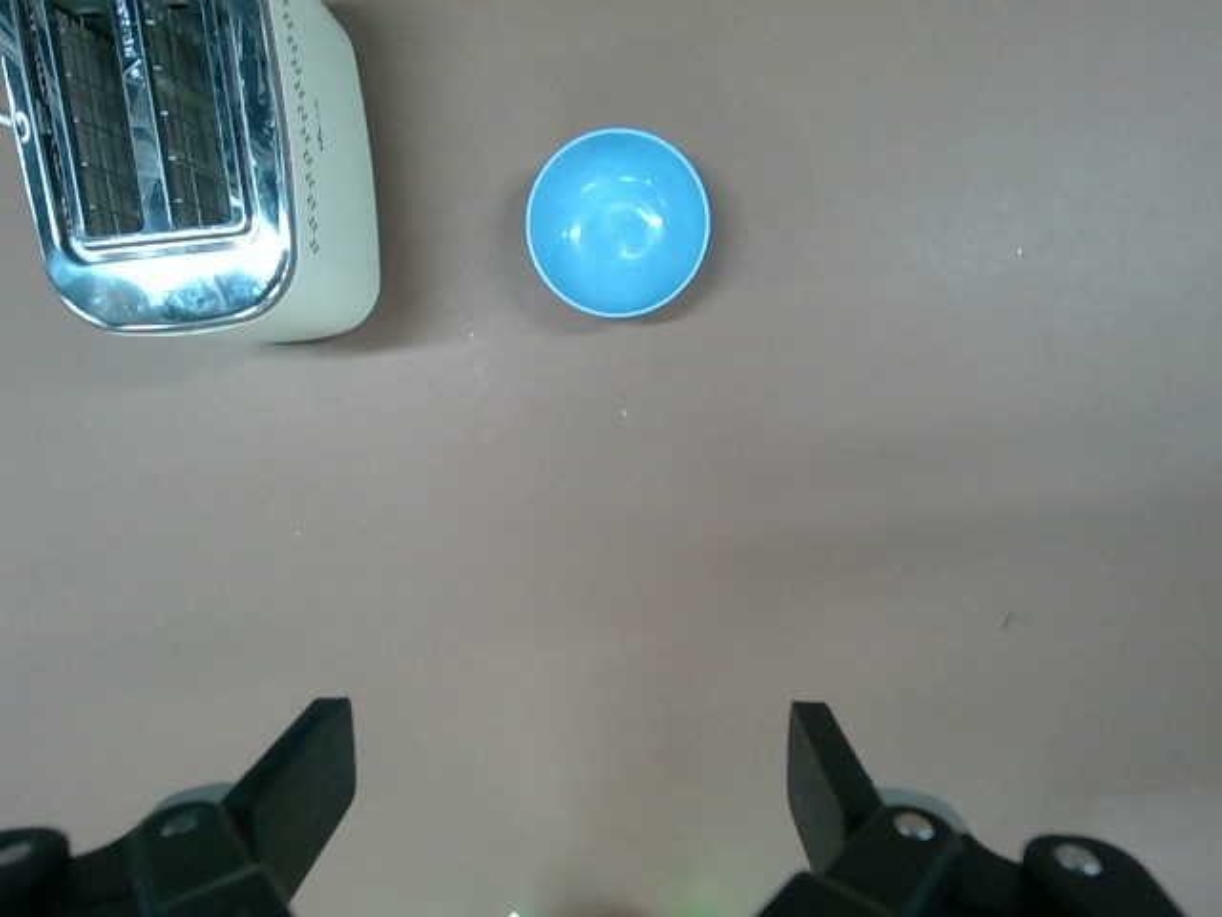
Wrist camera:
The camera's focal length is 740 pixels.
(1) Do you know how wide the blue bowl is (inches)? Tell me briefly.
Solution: Best guess: 5.4 in.
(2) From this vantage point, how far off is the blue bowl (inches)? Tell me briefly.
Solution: 22.6 in, roughly.
